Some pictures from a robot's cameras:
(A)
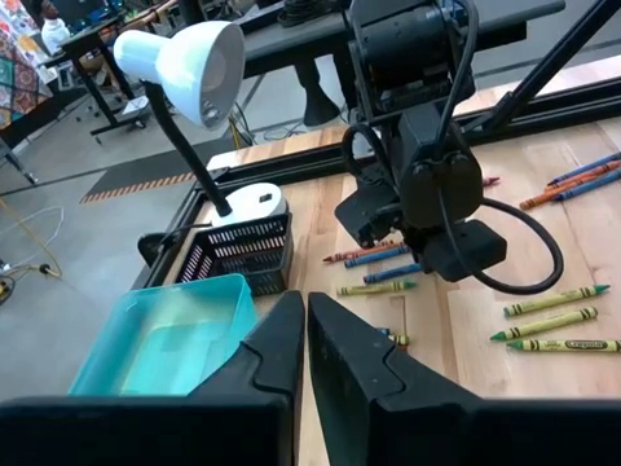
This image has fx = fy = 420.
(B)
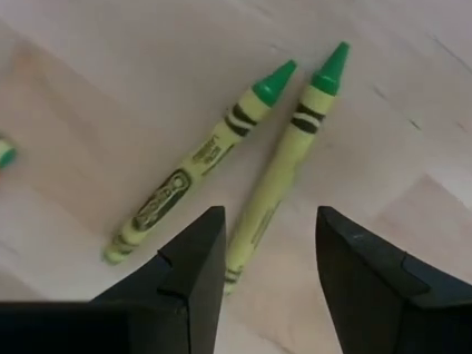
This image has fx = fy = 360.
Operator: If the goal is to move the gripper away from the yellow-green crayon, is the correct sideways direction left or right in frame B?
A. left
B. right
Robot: A
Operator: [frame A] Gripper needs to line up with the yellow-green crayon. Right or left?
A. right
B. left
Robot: A
